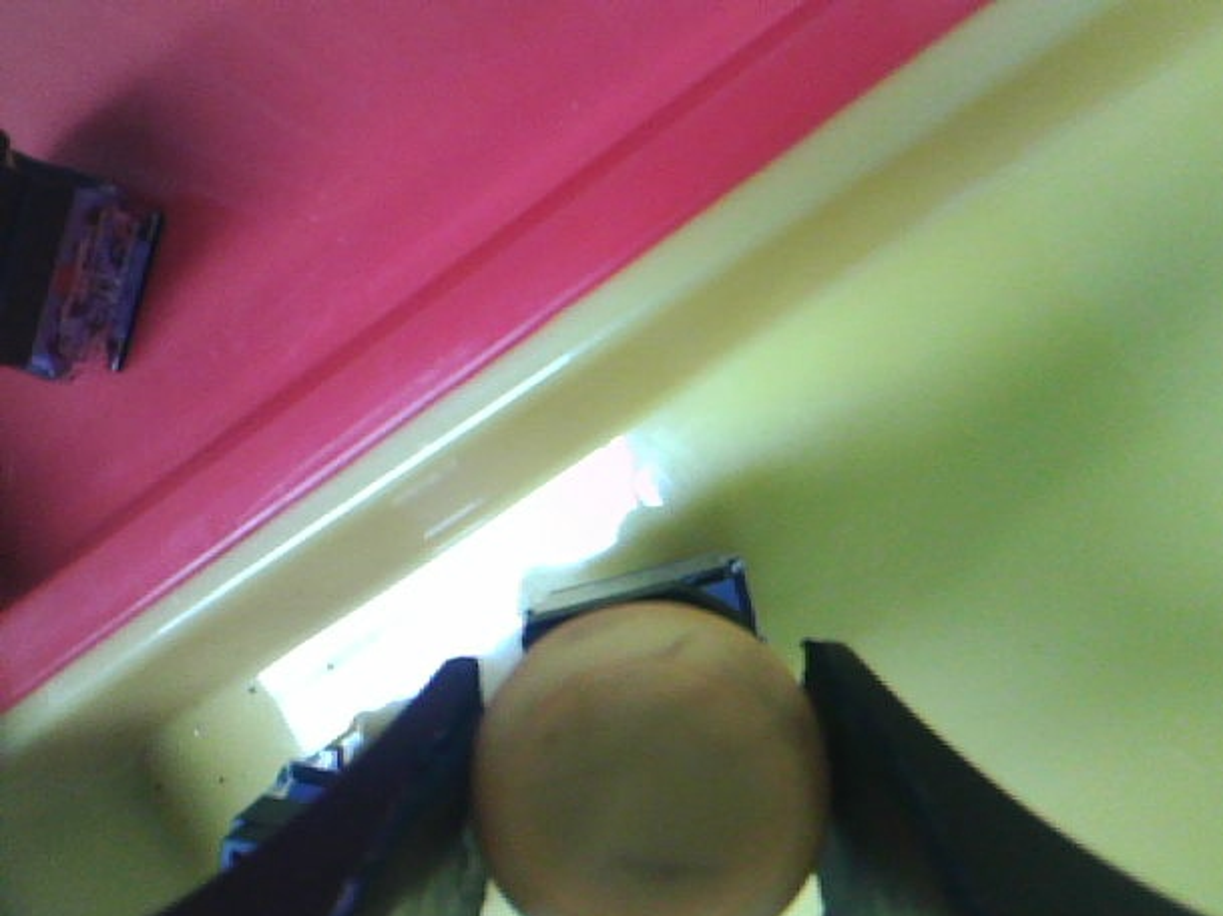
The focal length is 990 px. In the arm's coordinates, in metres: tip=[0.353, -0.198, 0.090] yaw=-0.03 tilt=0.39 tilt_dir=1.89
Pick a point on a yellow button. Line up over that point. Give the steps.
Yellow button: at (655, 796)
Going straight down, the gripper lands at: (661, 730)
Offset right in the picture ~ 0.002 m
Offset up in the picture ~ 0.000 m
Picture right, in the arm's axes = (cos(yaw), sin(yaw)) = (cos(-0.03), sin(-0.03)) = (1.000, -0.030)
Picture up, in the arm's axes = (-sin(yaw), cos(yaw)) = (0.030, 1.000)
Move = offset right * picture right + offset up * picture up = 0.002 * (1.000, -0.030) + 0.000 * (0.030, 1.000) = (0.002, 0.000) m
Target = tip + move = (0.353, -0.198) + (0.002, 0.000) = (0.355, -0.198) m
Distance to move = sqrt(0.002**2 + 0.000**2) = 0.002 m
Already lined up (within 0.02 m)? 0.002 < 0.02, so yes
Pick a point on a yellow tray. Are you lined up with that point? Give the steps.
Yellow tray: at (1045, 400)
Going straight down, the gripper lands at: (661, 730)
Offset right in the picture ~ 0.061 m
Offset up in the picture ~ 0.041 m
Picture right, in the arm's axes = (cos(yaw), sin(yaw)) = (cos(-0.03), sin(-0.03)) = (1.000, -0.030)
Picture up, in the arm's axes = (-sin(yaw), cos(yaw)) = (0.030, 1.000)
Move = offset right * picture right + offset up * picture up = 0.061 * (1.000, -0.030) + 0.041 * (0.030, 1.000) = (0.062, 0.039) m
Target = tip + move = (0.353, -0.198) + (0.062, 0.039) = (0.415, -0.159) m
Distance to move = sqrt(0.062**2 + 0.039**2) = 0.073 m
Lined up (within 0.02 m)? 0.073 >= 0.02, so no
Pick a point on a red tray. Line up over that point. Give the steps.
Red tray: at (400, 201)
Going straight down, the gripper lands at: (661, 730)
Offset right in the picture ~ -0.058 m
Offset up in the picture ~ 0.083 m
Picture right, in the arm's axes = (cos(yaw), sin(yaw)) = (cos(-0.03), sin(-0.03)) = (1.000, -0.030)
Picture up, in the arm's axes = (-sin(yaw), cos(yaw)) = (0.030, 1.000)
Move = offset right * picture right + offset up * picture up = -0.058 * (1.000, -0.030) + 0.083 * (0.030, 1.000) = (-0.056, 0.085) m
Target = tip + move = (0.353, -0.198) + (-0.056, 0.085) = (0.297, -0.113) m
Distance to move = sqrt((-0.056)**2 + 0.085**2) = 0.102 m
Already lined up (within 0.02 m)? 0.102 >= 0.02, so no
